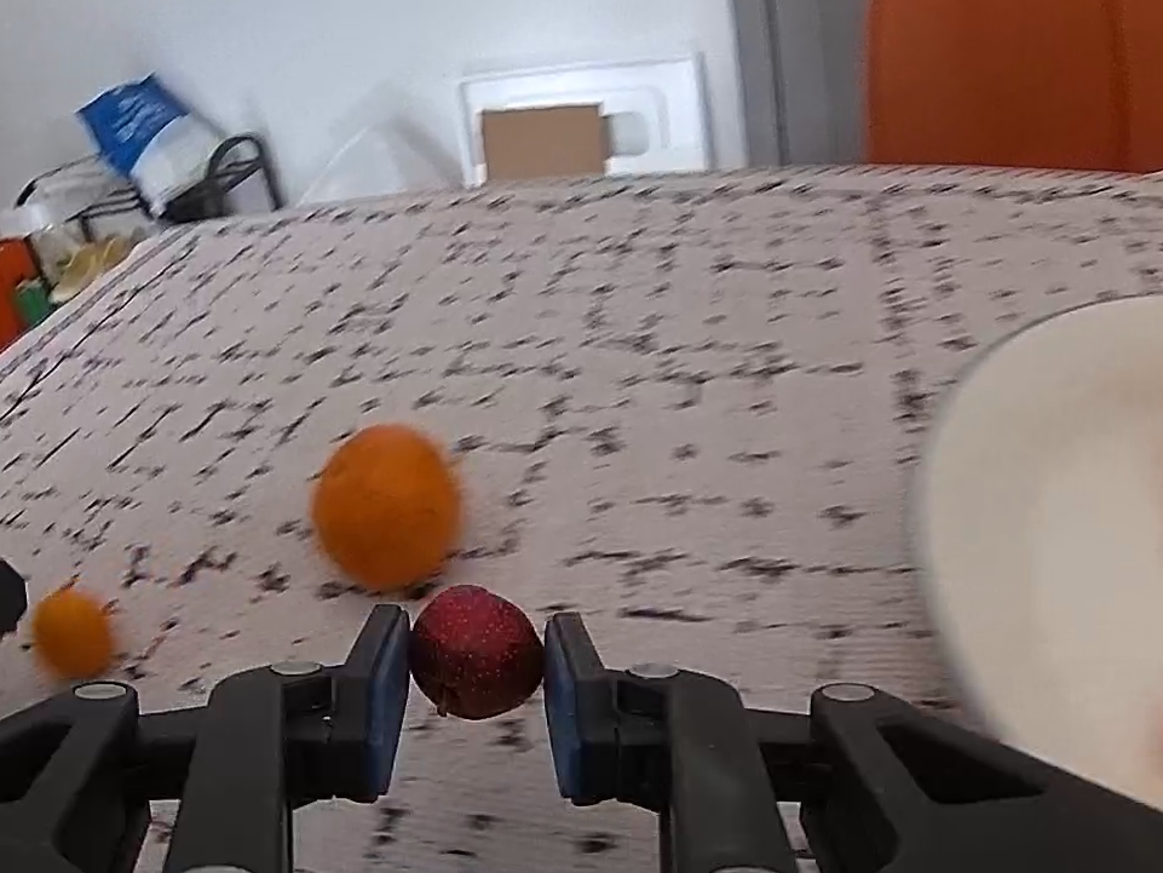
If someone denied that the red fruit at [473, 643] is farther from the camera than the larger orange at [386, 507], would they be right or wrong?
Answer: Right.
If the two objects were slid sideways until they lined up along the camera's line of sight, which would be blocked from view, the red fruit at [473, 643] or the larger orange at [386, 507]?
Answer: The larger orange.
